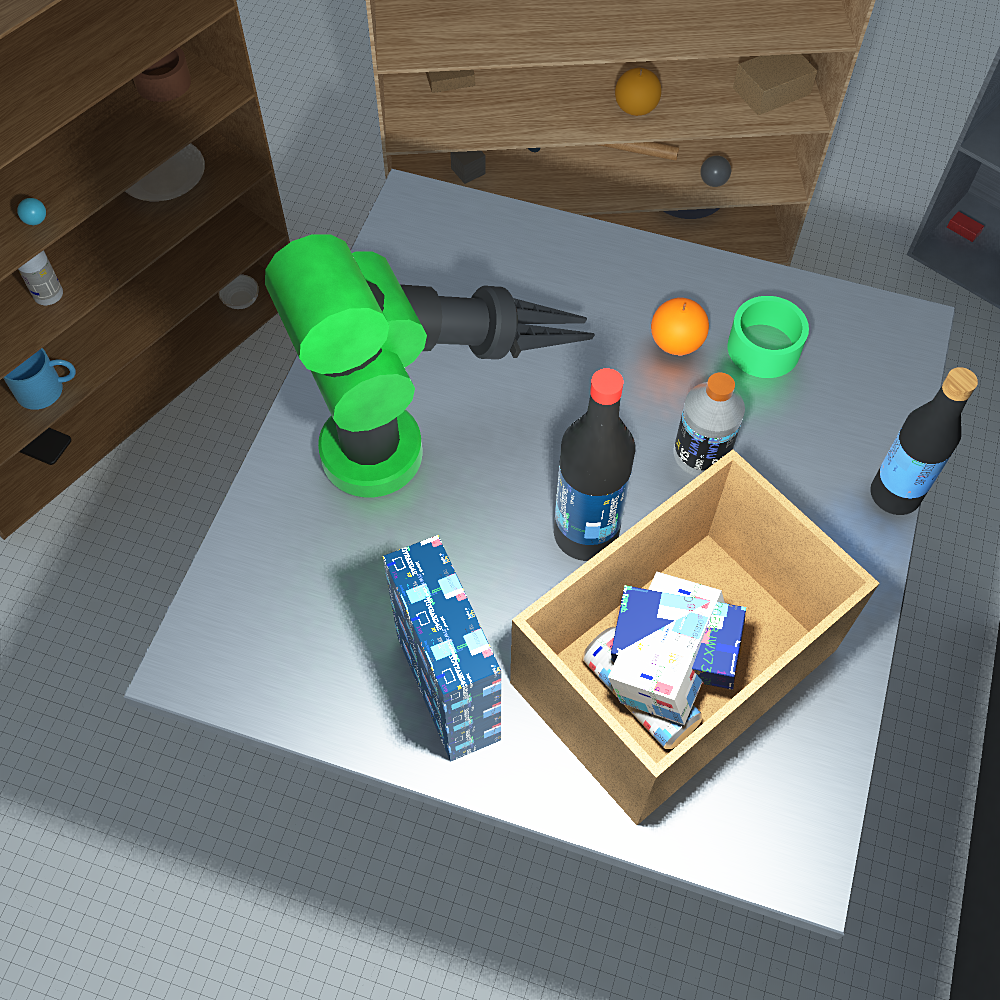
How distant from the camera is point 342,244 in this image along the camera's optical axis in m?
1.174

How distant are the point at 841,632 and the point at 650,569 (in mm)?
213

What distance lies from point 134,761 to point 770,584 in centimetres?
123.3

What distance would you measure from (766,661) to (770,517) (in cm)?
17.0

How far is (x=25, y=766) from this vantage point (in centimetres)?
204.9

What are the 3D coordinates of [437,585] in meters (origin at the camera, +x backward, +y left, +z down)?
(-1.125, 0.059, 0.081)

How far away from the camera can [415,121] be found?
207.7 cm

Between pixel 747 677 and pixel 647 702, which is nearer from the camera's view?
pixel 647 702

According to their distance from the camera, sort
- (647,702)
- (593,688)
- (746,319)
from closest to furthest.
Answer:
(647,702)
(593,688)
(746,319)

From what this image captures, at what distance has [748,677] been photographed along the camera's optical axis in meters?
1.292

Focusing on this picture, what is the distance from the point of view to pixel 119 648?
215.6cm

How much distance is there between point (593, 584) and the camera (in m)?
1.210

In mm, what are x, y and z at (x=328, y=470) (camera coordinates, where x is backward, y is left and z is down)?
(-1388, 199, -34)

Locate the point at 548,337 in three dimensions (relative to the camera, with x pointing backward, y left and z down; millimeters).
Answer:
(-1359, -55, -185)

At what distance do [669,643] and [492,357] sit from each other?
1.262 ft

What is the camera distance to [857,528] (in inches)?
54.56

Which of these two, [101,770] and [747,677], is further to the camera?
[101,770]

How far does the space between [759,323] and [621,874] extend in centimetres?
95.6

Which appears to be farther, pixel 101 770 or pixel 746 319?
pixel 101 770

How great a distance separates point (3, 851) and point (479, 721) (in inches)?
46.87

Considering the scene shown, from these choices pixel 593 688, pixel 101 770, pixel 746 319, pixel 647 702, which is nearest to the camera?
pixel 647 702

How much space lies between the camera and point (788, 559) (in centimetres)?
126.1

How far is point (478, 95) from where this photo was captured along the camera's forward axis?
2.109 metres
